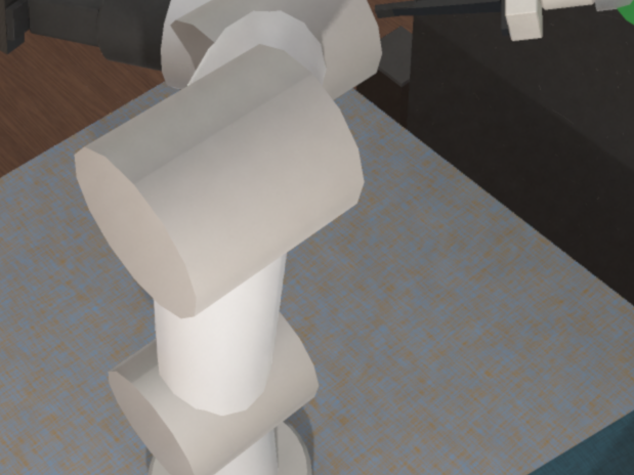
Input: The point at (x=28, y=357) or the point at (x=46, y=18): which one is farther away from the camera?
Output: point at (x=28, y=357)
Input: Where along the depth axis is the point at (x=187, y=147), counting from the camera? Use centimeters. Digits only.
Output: 58.0
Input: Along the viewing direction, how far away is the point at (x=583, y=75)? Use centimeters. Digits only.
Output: 141.0
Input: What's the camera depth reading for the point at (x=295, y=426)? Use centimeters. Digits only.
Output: 105.3
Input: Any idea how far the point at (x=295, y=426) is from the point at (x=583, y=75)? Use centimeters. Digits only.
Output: 62.0
